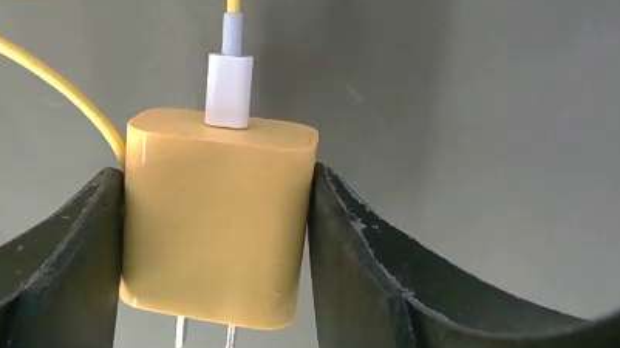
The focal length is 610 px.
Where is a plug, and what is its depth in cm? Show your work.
Position in the image: (215, 177)
Endpoints: (198, 318), (237, 16)
Size in the image = sqrt((237 - 198)^2 + (318 - 16)^2) = 305 px
Actual size ≈ 6.8 cm
Depth = focal length * actual size / size in the image = 610 * 6.8 / 305 = 13.6 cm
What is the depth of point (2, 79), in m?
0.212
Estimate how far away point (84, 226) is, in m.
0.103
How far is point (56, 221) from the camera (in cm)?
10.5
